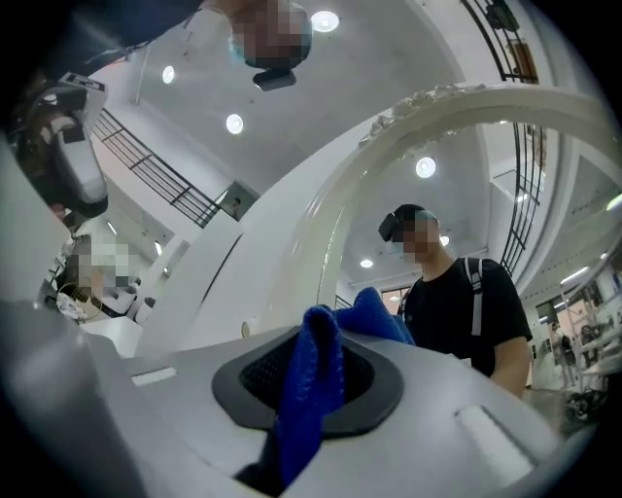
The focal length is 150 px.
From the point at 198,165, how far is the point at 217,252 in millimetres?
4573

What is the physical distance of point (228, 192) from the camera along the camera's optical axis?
3989mm

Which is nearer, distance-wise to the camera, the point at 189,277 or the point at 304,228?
the point at 304,228

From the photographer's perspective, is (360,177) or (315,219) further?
(360,177)

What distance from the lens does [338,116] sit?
2650 millimetres

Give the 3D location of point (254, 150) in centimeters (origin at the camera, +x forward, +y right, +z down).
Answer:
(355.1, -161.1, -291.5)

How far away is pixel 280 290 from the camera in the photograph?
154 millimetres

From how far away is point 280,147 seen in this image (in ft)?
11.27

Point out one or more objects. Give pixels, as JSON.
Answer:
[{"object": "blue cloth", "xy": [321, 390]}]

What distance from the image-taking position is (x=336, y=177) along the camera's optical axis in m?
0.23

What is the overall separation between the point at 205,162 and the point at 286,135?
2.73 meters

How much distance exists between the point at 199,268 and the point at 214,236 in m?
0.26

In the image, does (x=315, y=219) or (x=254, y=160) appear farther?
(x=254, y=160)

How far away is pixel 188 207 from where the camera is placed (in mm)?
3138

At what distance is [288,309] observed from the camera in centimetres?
13.6

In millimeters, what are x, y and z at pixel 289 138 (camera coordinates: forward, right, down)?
(3233, -559, -2949)

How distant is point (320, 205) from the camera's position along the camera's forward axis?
0.21 metres

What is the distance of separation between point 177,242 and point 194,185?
186.9cm
